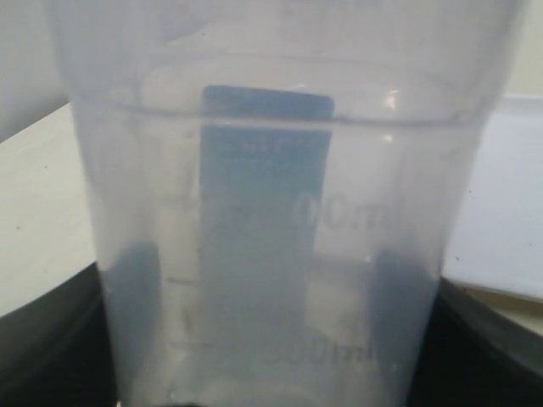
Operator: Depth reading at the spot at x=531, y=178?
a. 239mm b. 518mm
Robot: a. 239mm
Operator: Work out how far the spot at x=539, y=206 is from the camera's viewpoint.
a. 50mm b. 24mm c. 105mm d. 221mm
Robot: d. 221mm
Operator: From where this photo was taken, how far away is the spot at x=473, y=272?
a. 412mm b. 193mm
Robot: b. 193mm
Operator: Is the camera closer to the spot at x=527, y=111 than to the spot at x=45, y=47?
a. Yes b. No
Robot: a. Yes
